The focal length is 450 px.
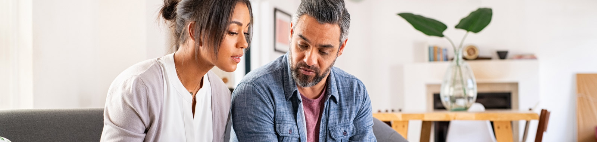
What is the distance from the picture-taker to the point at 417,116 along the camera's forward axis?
8.36 feet

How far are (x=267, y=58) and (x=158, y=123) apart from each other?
3502mm

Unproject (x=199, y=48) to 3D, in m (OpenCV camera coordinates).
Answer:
(-0.27, -0.06, 1.21)

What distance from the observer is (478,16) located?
2.63 meters

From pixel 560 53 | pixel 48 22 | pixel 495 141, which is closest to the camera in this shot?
pixel 48 22

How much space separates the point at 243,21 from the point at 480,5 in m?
5.18

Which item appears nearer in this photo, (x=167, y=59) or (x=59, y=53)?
(x=167, y=59)

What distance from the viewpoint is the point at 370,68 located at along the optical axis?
6.04 m

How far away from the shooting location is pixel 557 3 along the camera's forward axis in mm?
5500

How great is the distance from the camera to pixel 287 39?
515cm

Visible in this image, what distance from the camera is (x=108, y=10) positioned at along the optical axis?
2844 mm

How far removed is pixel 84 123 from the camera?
1515 mm

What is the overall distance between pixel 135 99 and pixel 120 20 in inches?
76.8

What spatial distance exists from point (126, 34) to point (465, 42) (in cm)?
432

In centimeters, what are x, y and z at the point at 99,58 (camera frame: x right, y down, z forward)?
(-125, -8, 285)

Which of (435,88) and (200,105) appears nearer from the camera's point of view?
(200,105)

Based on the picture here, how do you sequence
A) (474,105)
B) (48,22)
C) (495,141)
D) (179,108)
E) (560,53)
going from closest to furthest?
1. (179,108)
2. (48,22)
3. (495,141)
4. (474,105)
5. (560,53)

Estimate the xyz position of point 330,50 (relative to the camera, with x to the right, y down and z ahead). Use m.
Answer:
(0.10, -0.07, 1.43)

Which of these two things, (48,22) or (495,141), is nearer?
(48,22)

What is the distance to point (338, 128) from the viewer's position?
154 cm

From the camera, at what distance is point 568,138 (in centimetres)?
542

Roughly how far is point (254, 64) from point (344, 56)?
1780mm

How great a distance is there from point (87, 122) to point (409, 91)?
15.5ft
